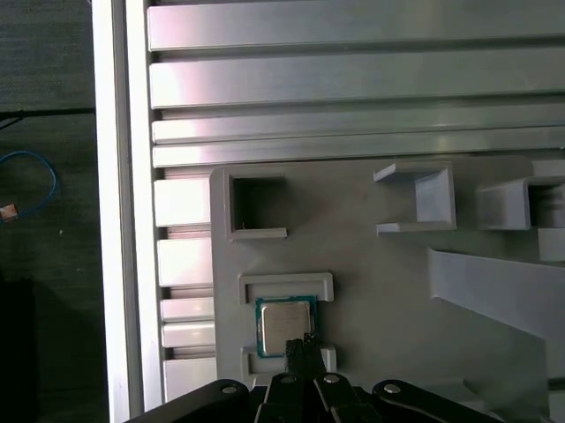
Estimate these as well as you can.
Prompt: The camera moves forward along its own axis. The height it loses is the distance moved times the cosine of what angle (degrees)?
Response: about 3°

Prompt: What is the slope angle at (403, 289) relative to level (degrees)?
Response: about 0°

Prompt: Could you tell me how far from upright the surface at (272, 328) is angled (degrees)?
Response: about 89°

